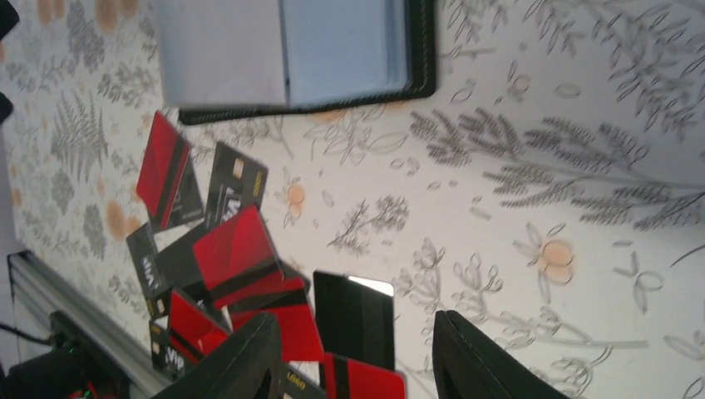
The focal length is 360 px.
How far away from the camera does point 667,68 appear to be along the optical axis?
114 millimetres

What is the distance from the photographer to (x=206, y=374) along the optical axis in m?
0.061

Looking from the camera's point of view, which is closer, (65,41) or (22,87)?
(65,41)

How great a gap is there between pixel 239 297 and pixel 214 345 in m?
0.059

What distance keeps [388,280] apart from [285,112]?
11.2 centimetres

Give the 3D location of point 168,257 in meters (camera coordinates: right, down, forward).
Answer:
(-0.160, 0.047, 0.305)

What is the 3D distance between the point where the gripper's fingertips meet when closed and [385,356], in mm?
109

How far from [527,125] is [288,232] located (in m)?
0.144

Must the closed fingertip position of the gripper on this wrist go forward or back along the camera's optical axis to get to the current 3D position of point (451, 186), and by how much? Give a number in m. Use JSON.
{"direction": "forward", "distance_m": 0.064}

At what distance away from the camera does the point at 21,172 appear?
506 mm

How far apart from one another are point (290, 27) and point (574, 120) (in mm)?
137

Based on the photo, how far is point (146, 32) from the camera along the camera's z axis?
11.03 inches

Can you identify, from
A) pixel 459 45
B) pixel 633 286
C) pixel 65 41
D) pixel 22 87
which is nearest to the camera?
pixel 633 286

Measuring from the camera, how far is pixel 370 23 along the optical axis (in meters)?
0.158

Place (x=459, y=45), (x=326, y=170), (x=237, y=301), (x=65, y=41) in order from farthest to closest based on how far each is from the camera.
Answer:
(x=65, y=41) → (x=237, y=301) → (x=326, y=170) → (x=459, y=45)

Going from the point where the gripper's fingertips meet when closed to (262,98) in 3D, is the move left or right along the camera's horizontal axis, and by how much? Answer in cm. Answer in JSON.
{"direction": "left", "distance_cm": 5.0}

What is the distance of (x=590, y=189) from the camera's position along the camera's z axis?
13.0 cm

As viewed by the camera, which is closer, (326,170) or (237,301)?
(326,170)

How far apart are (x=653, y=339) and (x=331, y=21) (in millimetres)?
183

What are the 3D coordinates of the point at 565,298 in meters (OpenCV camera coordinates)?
(0.083, 0.038, 0.139)

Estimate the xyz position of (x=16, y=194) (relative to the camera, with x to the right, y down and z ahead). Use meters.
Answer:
(-0.510, -0.012, 0.534)

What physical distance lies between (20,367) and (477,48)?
535 millimetres

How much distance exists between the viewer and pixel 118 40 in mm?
305

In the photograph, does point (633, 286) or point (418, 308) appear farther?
point (418, 308)

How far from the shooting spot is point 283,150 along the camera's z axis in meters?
0.213

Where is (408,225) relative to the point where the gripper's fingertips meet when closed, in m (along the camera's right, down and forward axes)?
(0.025, -0.023, 0.079)

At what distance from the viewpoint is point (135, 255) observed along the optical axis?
340 mm
